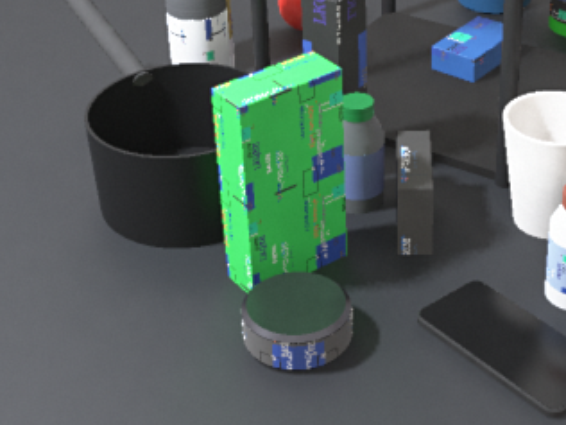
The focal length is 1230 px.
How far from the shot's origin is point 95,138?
1052 millimetres

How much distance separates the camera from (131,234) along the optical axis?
3.560ft

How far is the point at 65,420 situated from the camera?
910 millimetres

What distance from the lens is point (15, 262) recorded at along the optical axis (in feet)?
3.52

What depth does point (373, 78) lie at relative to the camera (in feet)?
4.25

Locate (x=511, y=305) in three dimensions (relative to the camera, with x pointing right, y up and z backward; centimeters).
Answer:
(18.0, -7.3, -97.9)

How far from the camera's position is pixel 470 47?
1.28 metres

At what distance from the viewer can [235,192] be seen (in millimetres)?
970

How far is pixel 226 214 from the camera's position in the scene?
39.31 inches

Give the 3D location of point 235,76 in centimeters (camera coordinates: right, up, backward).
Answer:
(-4.5, 12.8, -114.8)

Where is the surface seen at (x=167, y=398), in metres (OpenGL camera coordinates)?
(-0.086, -0.138, -0.923)

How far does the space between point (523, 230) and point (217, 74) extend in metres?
0.32

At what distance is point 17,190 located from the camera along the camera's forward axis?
1.17 metres
